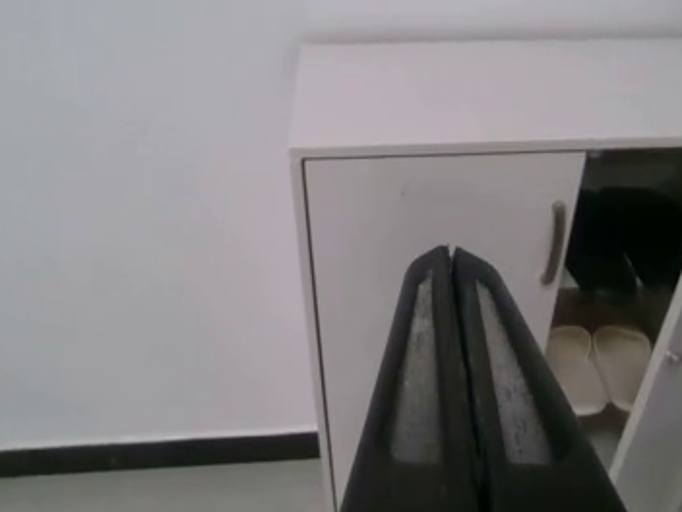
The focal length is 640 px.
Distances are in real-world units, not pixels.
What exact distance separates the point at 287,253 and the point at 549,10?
0.432 meters

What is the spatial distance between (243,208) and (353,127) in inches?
13.55

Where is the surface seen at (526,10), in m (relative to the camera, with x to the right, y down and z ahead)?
(0.205, -0.268, 0.702)

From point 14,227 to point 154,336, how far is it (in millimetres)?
233

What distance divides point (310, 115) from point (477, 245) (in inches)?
7.08

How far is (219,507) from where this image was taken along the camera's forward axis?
3.465 feet

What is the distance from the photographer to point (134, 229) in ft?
2.796

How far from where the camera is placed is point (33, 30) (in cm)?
71.3

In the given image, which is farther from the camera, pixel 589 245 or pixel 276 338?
pixel 276 338

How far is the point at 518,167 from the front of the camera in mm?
515

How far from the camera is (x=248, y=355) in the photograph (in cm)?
98.7

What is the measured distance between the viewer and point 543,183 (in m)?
0.525

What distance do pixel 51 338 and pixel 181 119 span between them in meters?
0.406

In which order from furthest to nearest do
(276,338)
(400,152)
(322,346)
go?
1. (276,338)
2. (322,346)
3. (400,152)

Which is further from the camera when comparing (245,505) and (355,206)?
(245,505)

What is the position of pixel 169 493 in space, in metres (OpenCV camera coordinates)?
(-0.285, 0.399, 1.080)

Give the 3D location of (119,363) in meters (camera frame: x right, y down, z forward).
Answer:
(-0.330, 0.163, 0.987)

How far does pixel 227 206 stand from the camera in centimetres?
83.5

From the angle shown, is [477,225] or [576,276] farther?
[576,276]

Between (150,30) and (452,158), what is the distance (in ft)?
1.274

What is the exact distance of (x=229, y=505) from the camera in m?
1.058

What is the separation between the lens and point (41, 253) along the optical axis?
0.870 metres

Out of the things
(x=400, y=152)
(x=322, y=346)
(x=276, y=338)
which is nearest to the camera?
(x=400, y=152)
